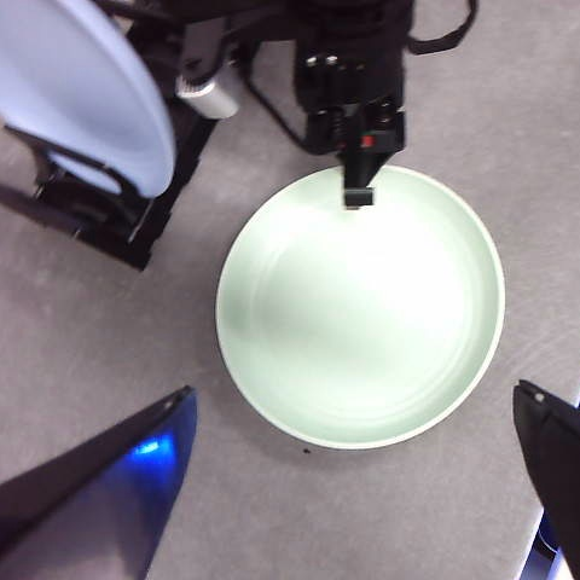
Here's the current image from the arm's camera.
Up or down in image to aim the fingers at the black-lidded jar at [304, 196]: Not found
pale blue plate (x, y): [63, 91]
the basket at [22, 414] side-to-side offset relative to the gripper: Basket not visible
